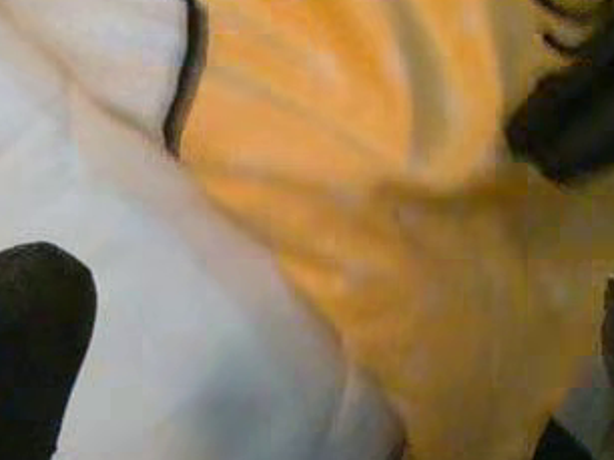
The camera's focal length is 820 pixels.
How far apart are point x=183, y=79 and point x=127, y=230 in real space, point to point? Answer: about 0.048 m
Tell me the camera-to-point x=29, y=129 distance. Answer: about 0.252 m
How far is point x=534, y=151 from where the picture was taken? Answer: about 0.253 m
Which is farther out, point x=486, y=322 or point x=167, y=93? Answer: point x=486, y=322
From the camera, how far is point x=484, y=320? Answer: about 0.275 m
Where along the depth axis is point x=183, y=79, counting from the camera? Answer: about 0.237 m
